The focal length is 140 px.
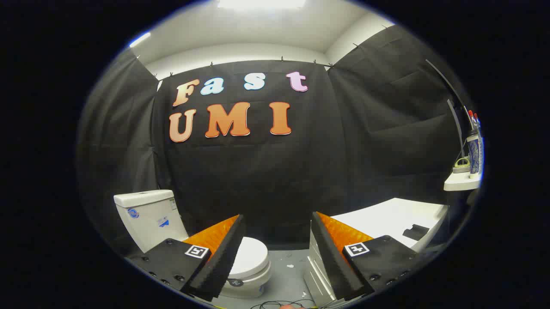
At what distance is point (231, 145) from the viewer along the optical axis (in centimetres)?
111.9

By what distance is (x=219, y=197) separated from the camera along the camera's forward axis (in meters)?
1.112

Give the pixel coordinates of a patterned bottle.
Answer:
(475, 154)

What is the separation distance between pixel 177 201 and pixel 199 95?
1251 mm

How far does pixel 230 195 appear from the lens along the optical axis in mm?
1116

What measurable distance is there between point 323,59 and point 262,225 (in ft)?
7.372

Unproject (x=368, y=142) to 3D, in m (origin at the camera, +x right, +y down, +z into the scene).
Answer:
(0.703, -0.162, 0.938)

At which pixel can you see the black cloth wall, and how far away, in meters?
(266,171), 1.135 meters

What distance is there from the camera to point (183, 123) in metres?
1.091

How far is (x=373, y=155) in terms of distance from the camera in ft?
2.971

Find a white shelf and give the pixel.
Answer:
(460, 183)

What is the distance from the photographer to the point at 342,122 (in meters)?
1.156

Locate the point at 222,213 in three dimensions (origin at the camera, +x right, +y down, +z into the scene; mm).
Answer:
(-513, 556, 1113)

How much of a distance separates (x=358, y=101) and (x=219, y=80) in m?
1.352

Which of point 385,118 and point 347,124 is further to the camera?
point 347,124

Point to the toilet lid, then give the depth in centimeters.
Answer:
(251,256), 48.9 centimeters

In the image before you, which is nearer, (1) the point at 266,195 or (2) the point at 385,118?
(2) the point at 385,118

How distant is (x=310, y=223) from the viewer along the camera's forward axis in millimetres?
1141

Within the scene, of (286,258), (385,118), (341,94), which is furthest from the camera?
(341,94)

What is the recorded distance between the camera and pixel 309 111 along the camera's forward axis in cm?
116.4

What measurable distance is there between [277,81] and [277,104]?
0.309 metres
